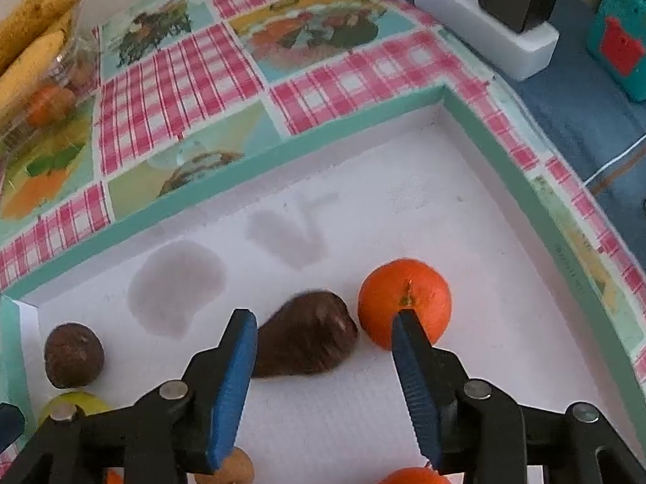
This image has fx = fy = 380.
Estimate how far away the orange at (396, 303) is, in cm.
15.1
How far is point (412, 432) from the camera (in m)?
0.143
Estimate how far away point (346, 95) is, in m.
0.220
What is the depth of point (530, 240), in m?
0.165
